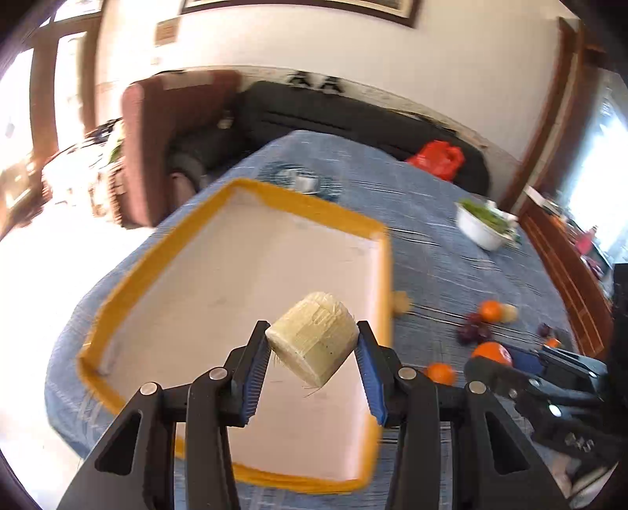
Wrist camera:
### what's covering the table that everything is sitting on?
it's covered with a blue-grey cloth.

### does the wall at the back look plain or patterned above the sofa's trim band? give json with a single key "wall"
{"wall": "plain"}

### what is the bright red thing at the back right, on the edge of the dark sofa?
it looks like a crumpled red plastic bag.

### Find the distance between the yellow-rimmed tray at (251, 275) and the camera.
about 26.1 centimeters

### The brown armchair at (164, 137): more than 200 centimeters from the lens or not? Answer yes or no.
no

